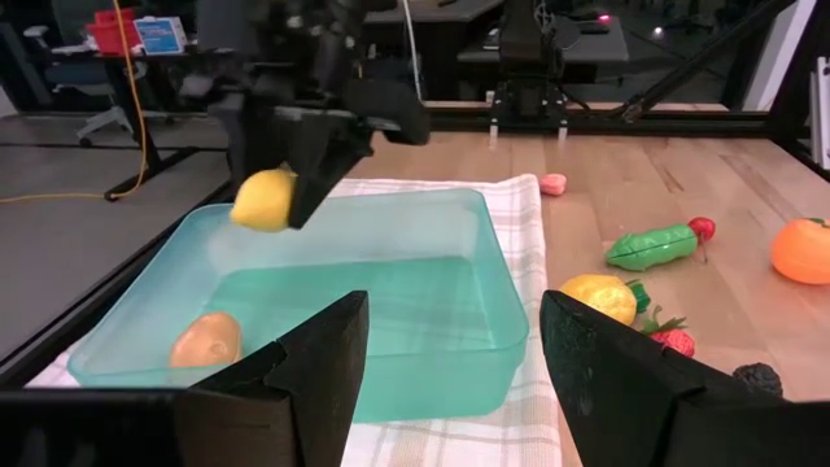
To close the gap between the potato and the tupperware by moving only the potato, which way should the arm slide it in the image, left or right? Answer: right
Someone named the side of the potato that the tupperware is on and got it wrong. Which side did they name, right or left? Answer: left
